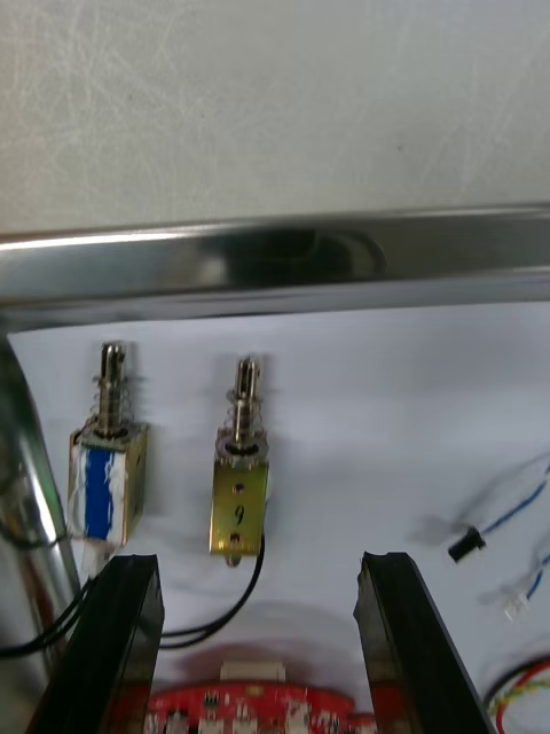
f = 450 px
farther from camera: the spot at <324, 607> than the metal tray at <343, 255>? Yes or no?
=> Yes
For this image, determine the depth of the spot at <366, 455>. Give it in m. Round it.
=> Approximately 0.12 m.
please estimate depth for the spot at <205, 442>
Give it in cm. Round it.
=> Close to 12 cm.
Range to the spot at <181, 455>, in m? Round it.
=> It's 0.12 m away.
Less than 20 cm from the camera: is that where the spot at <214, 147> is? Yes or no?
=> Yes
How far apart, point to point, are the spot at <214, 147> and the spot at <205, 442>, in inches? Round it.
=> Straight line: 3 in.
